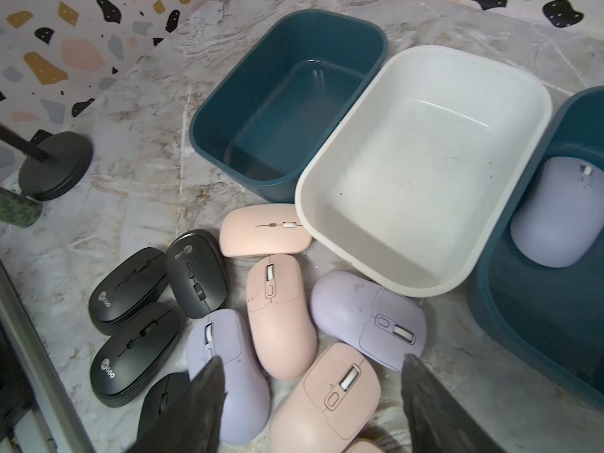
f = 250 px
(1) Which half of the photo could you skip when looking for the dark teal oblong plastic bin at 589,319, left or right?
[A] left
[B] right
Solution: A
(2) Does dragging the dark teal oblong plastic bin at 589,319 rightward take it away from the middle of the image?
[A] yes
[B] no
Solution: A
